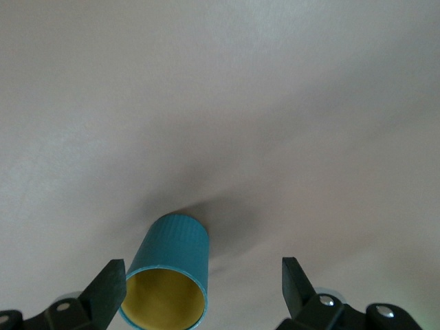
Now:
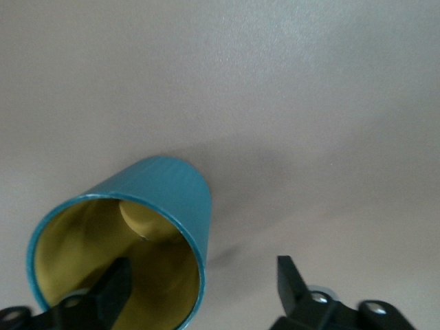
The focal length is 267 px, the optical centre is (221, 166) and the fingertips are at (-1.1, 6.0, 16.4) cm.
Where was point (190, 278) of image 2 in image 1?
[199, 294]
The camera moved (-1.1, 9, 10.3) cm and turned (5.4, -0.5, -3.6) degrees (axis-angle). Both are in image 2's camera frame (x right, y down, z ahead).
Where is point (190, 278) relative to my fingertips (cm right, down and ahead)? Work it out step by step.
Match in image 1: (199, 294)
Lens distortion: small
Corrected for the turn = (199, 294) rotated by (-5.4, 0.5, 3.6) degrees = (191, 325)
Shift in y = 325 - 278 = 47 px
Pixels from centre = 325 - 166 = 159 px
Depth = (focal length × move down - pixels from centre × move ahead) / shift = (267 × 9 - 159 × 10.3) / 47 = (2403 - 1637.7) / 47 = 765.3 / 47 = 16.3 cm
Right of the camera = (x - centre x) × depth / focal length = (190 - 221) × 16.3 / 267 = -1.9 cm
Down from the camera = (y - centre y) × depth / focal length = (278 - 166) × 16.3 / 267 = 6.8 cm
From the fingertips = (right, down, depth) - fingertips = (-1.9, 6.8, 16.3) - (-1.1, 6.0, 16.4) = (-0.8, 0.8, -0.1) cm
Between the fingers? yes
